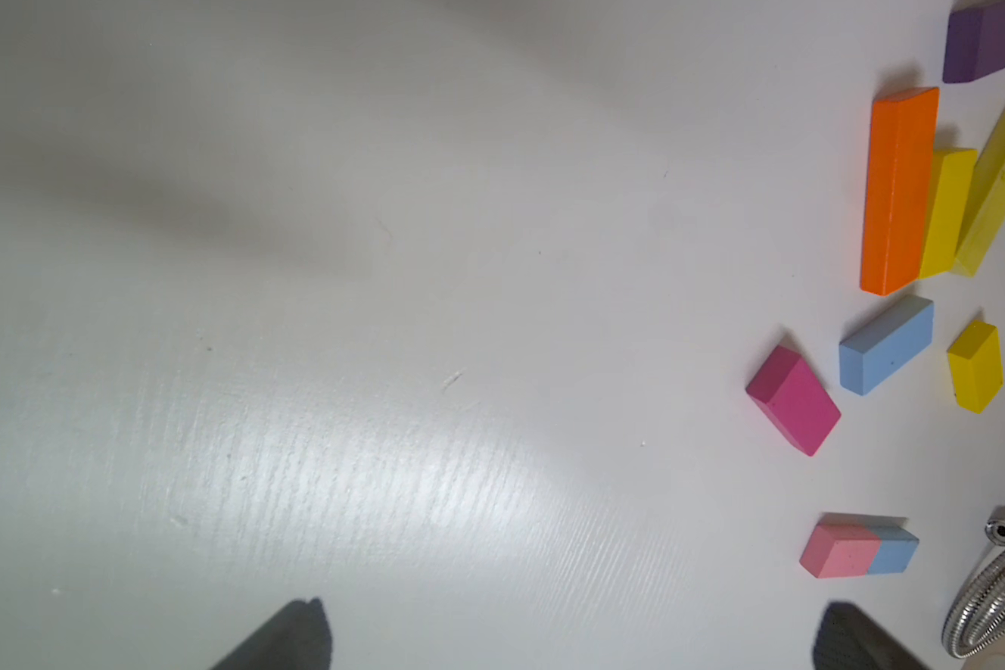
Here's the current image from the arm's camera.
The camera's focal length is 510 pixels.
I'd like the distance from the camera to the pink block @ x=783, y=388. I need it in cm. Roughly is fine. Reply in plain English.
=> The pink block @ x=783, y=388 is at a depth of 25 cm.
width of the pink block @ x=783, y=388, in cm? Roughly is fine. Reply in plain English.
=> To grasp the pink block @ x=783, y=388, the gripper must open about 3 cm.
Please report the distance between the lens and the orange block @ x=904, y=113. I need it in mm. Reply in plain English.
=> The depth of the orange block @ x=904, y=113 is 227 mm.
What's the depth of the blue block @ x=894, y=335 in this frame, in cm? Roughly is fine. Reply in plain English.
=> The blue block @ x=894, y=335 has a depth from the camera of 28 cm.
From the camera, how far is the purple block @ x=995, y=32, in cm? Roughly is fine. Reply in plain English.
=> The estimated depth of the purple block @ x=995, y=32 from the camera is 24 cm.
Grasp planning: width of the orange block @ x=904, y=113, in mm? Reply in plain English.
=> The true width of the orange block @ x=904, y=113 is 29 mm.
